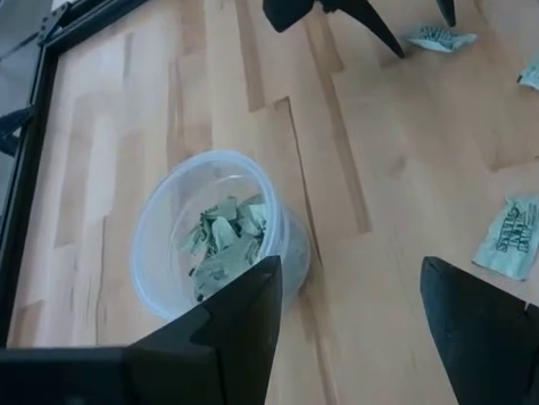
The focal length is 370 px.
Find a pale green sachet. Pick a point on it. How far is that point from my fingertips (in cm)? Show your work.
Where the fingertips would meet: pixel (353, 272), depth ≈ 11.0 cm
Pale green sachet: pixel (510, 246), depth ≈ 22.3 cm
Ahead = object depth - fingertip depth = 22.3 - 11.0 = 11.3 cm
Right of the fingertips ≈ 10.6 cm
Down from the fingertips ≈ 0.4 cm
Total distance = √(ahead² + right² + down²) = √(11.3² + 10.6² + 0.4²) = 15.5 cm
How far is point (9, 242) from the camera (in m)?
0.419
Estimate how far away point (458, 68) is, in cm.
28.4
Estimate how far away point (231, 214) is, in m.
0.261
